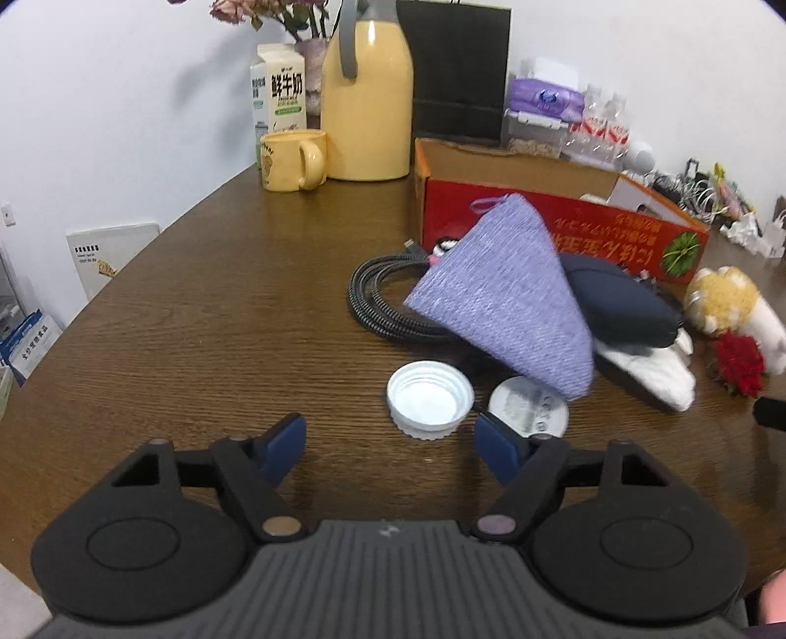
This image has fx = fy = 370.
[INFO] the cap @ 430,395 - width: 4 centimetres.
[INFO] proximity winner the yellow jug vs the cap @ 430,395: The cap.
